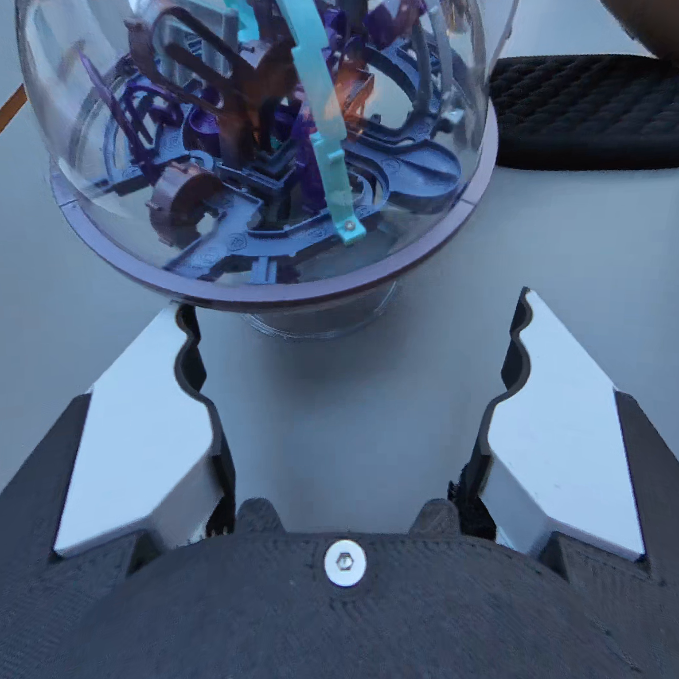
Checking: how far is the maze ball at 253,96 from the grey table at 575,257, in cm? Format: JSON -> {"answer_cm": 20.8}
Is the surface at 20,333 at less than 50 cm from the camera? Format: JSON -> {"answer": true}
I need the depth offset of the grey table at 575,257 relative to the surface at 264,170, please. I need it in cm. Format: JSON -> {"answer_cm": 11.6}
